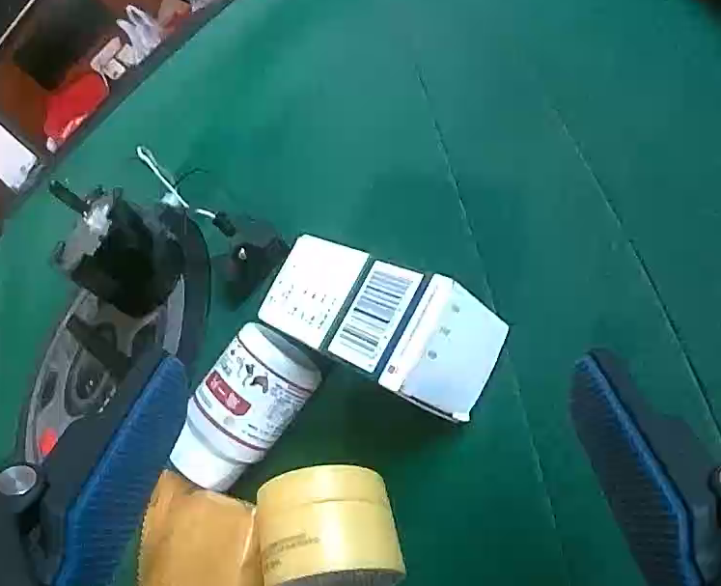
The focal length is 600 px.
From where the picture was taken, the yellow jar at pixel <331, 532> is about 15 centimeters away.
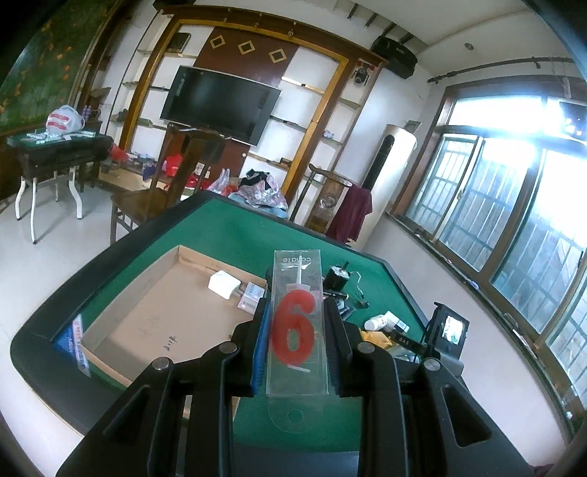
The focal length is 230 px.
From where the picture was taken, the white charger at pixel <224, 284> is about 39 centimeters away.
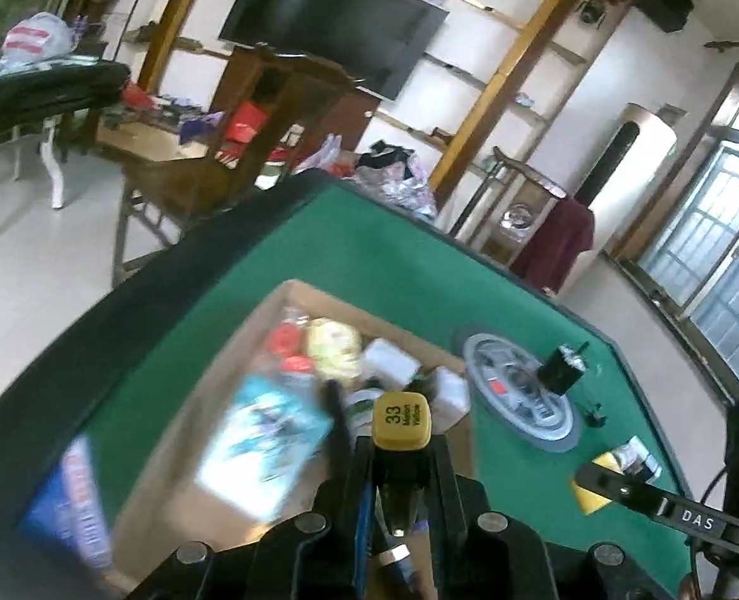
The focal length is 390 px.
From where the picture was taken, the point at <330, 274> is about 47 centimeters away.
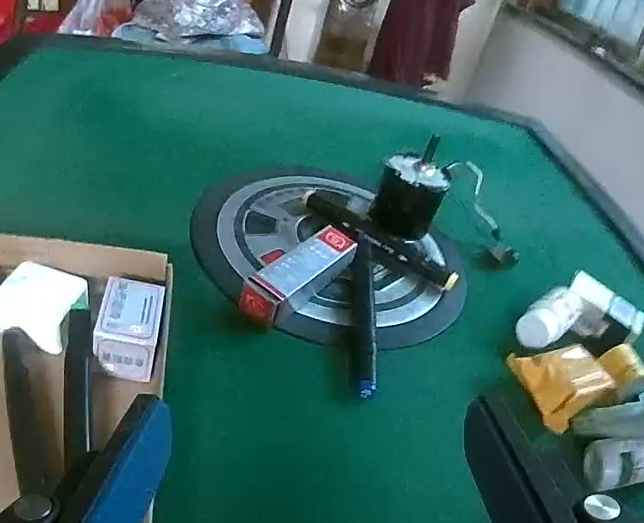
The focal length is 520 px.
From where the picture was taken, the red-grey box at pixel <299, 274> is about 35 centimeters away.
